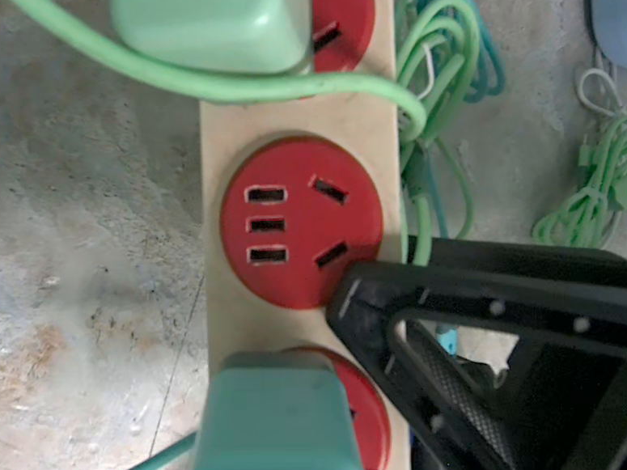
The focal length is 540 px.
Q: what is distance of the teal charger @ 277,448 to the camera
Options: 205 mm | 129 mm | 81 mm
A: 81 mm
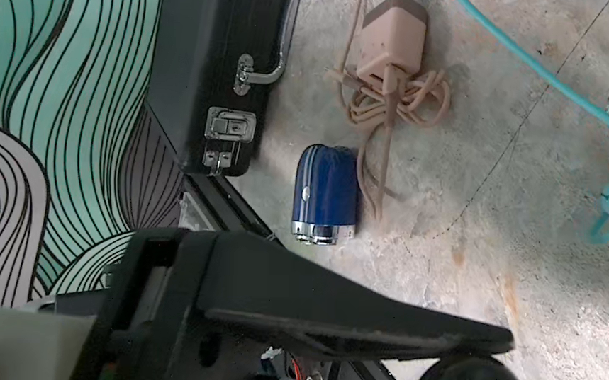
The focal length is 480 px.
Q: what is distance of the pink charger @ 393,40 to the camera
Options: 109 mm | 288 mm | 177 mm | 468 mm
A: 288 mm
